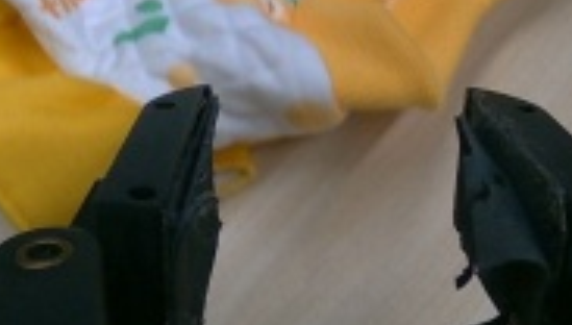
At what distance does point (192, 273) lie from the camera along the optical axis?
0.276 ft

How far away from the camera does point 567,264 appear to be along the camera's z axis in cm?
7.6

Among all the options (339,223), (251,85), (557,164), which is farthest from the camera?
(339,223)

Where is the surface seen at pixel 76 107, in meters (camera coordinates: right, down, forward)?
(-0.043, -0.011, 0.139)

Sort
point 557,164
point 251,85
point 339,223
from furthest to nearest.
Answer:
point 339,223 → point 251,85 → point 557,164

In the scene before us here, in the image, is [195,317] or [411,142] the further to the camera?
[411,142]

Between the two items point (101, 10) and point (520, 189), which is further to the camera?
point (101, 10)

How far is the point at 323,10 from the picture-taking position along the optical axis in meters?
0.161

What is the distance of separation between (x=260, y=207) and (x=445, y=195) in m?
0.048

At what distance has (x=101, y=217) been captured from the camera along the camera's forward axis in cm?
7.4

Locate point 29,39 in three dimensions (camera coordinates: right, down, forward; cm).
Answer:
(-6.1, -3.0, 15.9)

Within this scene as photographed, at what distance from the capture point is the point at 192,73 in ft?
0.479

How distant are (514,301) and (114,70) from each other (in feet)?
0.318

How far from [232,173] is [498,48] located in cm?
9.1

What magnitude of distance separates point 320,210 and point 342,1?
5.2 cm

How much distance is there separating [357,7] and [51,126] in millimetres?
75

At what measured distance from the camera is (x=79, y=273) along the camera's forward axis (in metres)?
0.068

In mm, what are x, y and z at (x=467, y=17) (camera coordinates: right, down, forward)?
(49, -39, 180)

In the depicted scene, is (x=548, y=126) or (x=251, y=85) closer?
(x=548, y=126)

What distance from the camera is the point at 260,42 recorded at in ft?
0.479

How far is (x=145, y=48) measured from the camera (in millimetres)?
147

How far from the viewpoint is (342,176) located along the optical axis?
0.175 metres
